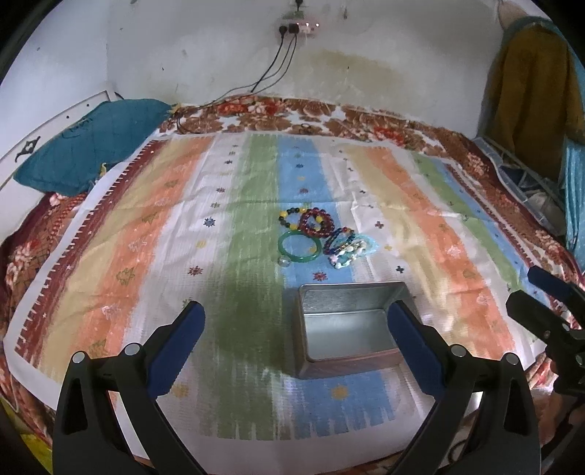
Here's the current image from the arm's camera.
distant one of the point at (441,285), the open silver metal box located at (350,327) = point at (441,285)
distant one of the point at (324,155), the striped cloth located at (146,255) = point at (324,155)
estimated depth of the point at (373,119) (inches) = 34.9
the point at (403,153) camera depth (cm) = 74.7
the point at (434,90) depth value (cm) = 82.0
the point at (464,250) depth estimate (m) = 0.421
